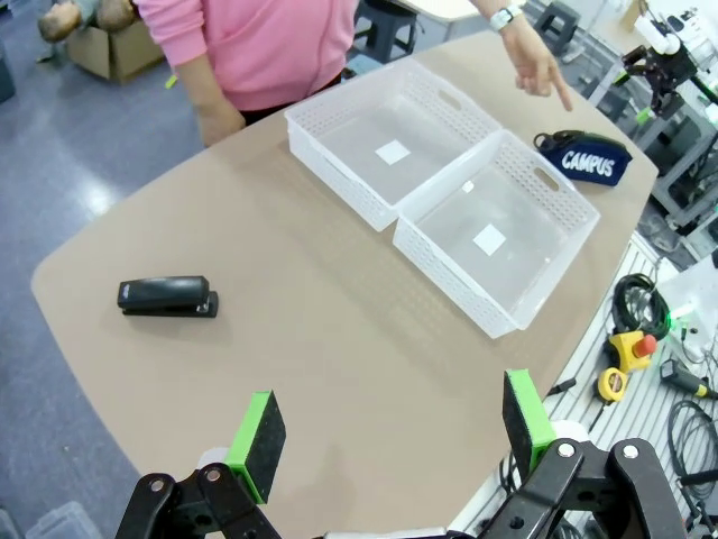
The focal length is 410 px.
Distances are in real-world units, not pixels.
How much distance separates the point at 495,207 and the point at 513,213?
0.109ft

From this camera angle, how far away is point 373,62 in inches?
59.41

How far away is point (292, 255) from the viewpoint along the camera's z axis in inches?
20.49

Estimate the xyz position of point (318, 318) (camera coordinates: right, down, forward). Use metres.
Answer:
(-0.052, 0.051, 0.489)

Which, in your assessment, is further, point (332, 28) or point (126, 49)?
point (126, 49)

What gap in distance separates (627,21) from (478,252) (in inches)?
103.48

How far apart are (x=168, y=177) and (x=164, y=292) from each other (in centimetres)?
21.1

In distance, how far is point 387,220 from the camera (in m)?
0.528

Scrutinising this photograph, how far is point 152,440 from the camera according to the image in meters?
0.384

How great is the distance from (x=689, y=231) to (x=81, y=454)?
139.30 inches

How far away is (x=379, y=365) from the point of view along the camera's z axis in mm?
477

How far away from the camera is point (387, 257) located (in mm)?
547

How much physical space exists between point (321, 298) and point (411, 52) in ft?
7.074

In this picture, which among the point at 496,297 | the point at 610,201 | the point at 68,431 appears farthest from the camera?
the point at 68,431

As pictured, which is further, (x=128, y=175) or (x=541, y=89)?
(x=128, y=175)

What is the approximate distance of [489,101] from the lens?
772 mm

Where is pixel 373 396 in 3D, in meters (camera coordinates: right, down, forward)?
(0.014, 0.140, 0.459)

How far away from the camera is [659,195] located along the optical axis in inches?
84.87

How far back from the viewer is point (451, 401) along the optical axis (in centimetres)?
47.4

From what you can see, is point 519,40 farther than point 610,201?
No

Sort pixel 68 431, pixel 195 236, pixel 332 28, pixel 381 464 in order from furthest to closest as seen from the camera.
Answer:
pixel 68 431 → pixel 332 28 → pixel 195 236 → pixel 381 464

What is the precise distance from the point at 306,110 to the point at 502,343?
0.429 meters

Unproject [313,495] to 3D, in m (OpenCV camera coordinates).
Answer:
(-0.051, 0.237, 0.395)
